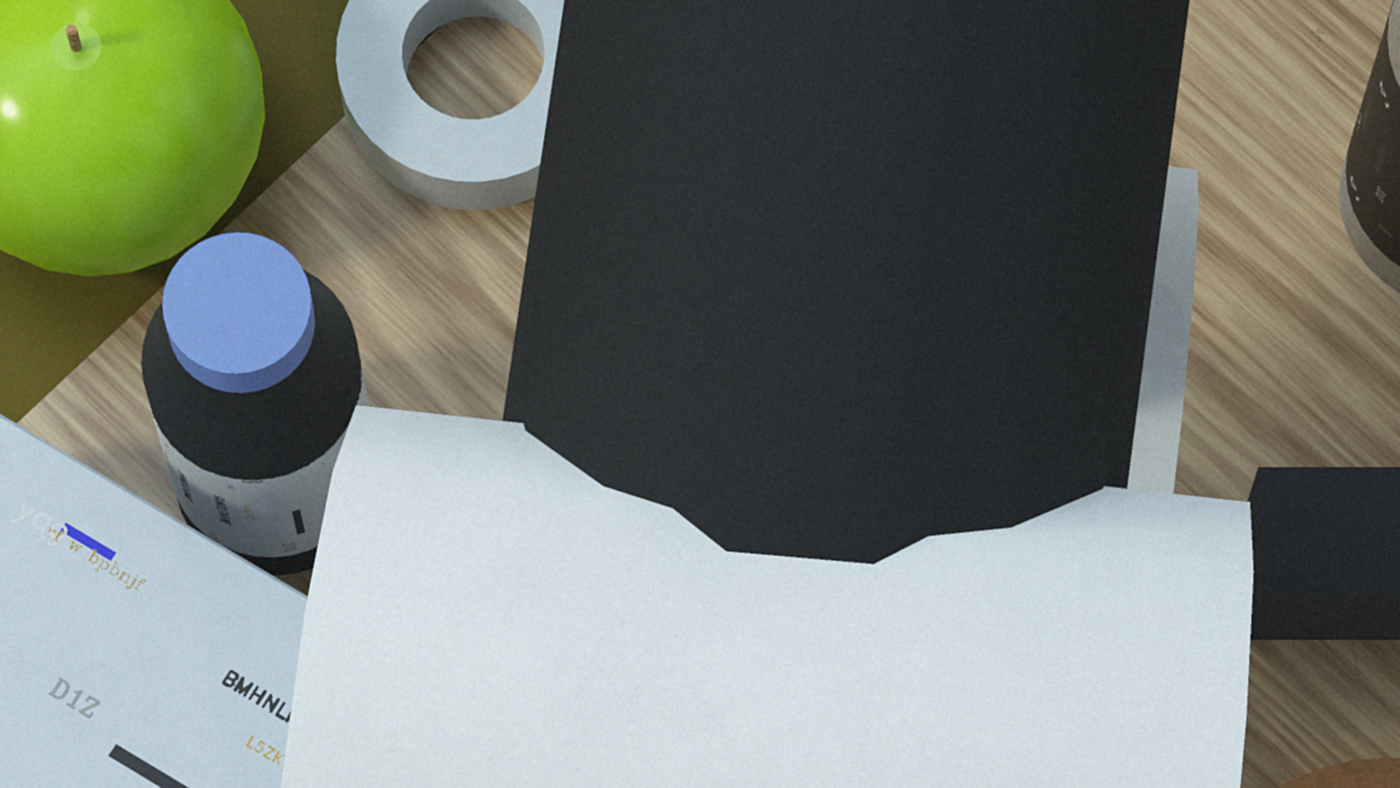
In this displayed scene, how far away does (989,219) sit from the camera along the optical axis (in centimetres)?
73.7

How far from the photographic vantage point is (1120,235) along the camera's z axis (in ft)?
2.469

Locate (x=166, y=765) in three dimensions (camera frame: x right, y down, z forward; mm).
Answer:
(-110, 77, 1225)

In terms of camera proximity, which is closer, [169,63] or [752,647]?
[752,647]

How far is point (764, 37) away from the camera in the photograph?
739 millimetres

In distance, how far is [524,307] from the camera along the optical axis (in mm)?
767

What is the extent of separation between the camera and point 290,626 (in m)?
1.234

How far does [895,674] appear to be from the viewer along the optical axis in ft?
2.340

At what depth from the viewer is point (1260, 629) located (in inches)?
51.13

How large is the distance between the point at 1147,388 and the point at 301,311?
189 mm

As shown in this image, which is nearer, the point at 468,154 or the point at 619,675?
the point at 619,675

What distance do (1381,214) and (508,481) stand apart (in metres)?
0.595

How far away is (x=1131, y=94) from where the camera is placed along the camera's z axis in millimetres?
754

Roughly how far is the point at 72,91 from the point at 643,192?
550 millimetres

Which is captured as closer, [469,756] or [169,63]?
[469,756]

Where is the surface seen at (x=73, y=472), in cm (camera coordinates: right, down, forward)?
(-13.1, 1.6, 124.4)

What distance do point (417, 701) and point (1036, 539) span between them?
8.0cm
